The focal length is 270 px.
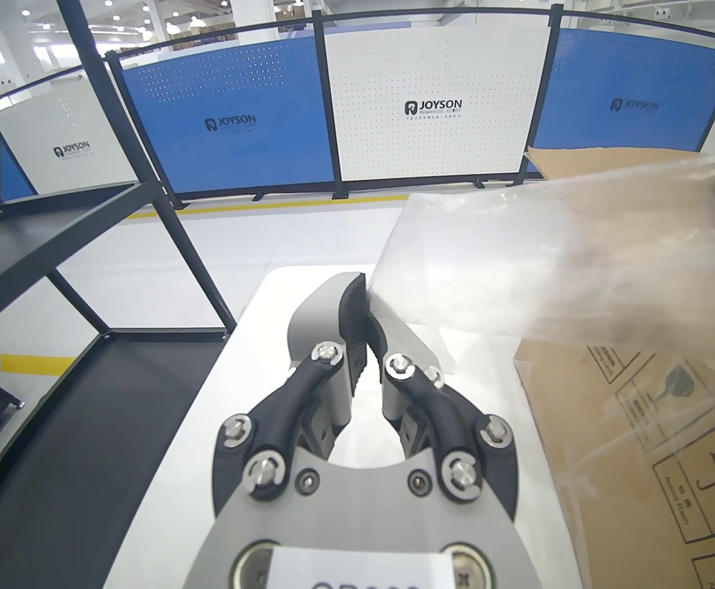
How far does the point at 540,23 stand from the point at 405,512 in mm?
2527

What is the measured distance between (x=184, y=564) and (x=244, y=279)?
1.433 meters

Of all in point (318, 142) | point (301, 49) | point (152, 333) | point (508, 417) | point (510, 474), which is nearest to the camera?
point (510, 474)

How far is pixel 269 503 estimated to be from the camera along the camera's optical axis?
2.17 inches

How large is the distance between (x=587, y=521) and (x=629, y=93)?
9.186 ft

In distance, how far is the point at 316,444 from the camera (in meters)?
0.082

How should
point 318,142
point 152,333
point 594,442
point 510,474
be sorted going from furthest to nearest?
point 318,142
point 152,333
point 594,442
point 510,474

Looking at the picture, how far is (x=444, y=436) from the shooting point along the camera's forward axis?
0.217ft

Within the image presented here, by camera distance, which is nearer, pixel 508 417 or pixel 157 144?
pixel 508 417

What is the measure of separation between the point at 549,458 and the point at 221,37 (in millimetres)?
2672

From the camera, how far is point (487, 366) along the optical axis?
0.908 ft

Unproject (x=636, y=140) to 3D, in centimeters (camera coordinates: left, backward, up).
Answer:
(-208.8, -184.5, 119.5)

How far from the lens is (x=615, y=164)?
0.210 meters

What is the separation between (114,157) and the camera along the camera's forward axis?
2003mm

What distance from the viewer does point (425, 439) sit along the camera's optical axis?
7.3 cm

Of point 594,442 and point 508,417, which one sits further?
point 508,417

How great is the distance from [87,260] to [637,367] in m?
2.618

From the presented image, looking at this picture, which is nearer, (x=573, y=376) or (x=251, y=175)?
(x=573, y=376)

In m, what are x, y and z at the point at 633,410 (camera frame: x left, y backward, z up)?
(-0.134, -0.123, -0.058)

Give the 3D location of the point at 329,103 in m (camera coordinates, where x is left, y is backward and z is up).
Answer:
(0.252, -1.850, 1.364)

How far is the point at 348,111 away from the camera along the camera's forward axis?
1.879 meters

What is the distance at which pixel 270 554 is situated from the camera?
0.162ft

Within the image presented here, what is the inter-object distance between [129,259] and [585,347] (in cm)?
230.7
